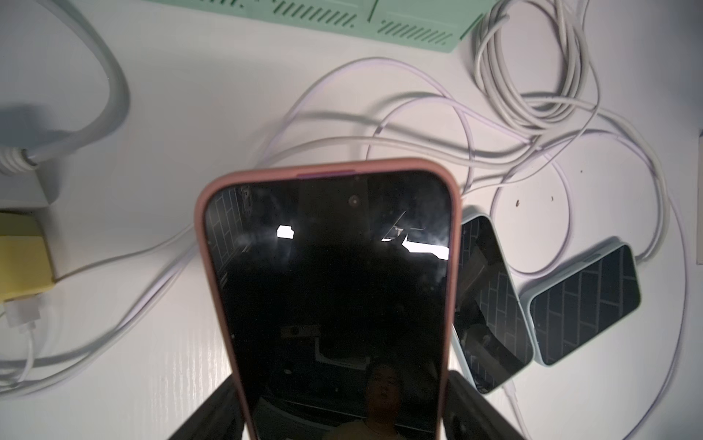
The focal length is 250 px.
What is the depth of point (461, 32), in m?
0.191
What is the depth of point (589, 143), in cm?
26.2
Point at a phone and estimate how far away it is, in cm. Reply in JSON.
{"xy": [330, 245], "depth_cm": 7.2}
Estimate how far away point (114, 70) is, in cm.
16.4
